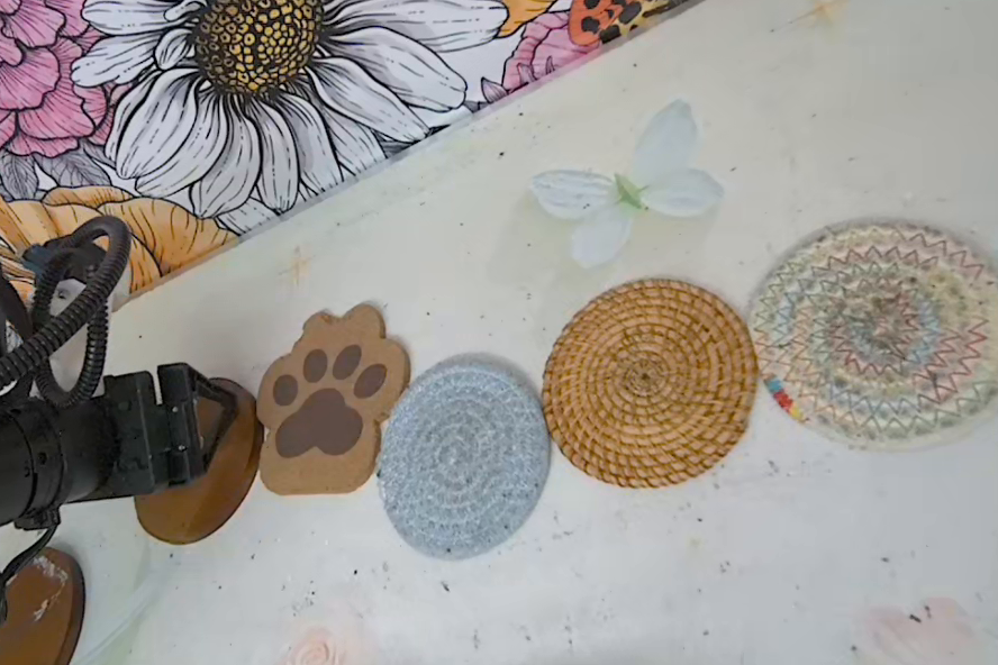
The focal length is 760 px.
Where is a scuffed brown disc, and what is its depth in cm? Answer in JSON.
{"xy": [655, 353], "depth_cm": 39.0}
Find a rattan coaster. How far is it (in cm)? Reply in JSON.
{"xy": [887, 320], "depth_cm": 33.9}
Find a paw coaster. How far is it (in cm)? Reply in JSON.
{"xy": [333, 385], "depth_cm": 49.4}
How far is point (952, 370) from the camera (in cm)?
31.7
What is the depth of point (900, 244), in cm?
35.2
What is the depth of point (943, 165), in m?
0.36
